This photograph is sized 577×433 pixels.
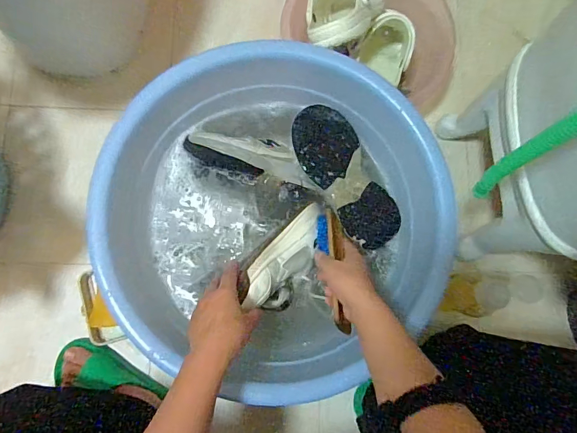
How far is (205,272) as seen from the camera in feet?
2.093

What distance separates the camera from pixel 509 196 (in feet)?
1.884

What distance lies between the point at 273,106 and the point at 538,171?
40.5 centimetres

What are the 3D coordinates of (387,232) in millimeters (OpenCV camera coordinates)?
(165, 26, 655)

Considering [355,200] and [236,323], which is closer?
[236,323]

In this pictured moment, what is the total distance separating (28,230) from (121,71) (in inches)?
14.62

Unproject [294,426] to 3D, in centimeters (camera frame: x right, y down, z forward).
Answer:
(1.0, 36.9, 69.3)

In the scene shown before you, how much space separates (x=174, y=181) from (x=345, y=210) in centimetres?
28.8

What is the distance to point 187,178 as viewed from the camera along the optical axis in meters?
0.658

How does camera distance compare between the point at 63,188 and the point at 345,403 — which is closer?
the point at 345,403

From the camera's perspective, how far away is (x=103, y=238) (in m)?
0.534

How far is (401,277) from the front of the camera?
2.024 ft

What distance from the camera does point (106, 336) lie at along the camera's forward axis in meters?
0.684

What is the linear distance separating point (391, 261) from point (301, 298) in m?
0.161

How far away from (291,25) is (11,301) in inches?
26.96

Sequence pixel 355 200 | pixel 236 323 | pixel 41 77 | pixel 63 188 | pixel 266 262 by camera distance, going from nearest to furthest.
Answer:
1. pixel 236 323
2. pixel 266 262
3. pixel 355 200
4. pixel 41 77
5. pixel 63 188

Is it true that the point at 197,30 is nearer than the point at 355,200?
No

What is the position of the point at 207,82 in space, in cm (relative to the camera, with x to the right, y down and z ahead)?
(-12.4, -20.7, 60.7)

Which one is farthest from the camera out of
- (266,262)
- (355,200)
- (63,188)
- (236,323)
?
(63,188)

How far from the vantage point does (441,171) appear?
0.572 metres

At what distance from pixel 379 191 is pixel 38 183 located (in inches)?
26.20

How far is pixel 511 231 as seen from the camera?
1.934 feet

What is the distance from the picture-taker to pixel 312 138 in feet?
2.157
